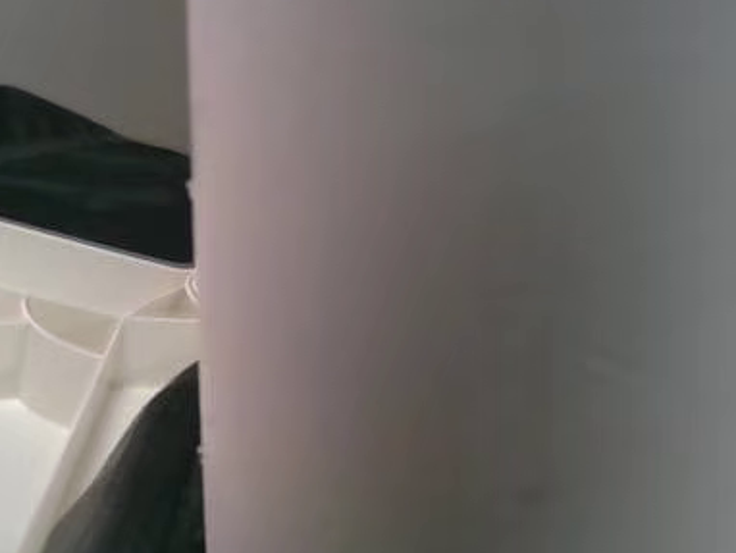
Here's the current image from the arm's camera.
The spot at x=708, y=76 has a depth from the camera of 4.7 centimetres.
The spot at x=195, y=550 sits 6.0 centimetres from the camera.
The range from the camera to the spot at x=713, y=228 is 5.0 centimetres.
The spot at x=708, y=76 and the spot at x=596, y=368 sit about 2.0 centimetres from each other.
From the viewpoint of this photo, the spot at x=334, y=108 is 5.0 centimetres away.
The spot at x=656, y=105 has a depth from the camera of 4.7 centimetres.
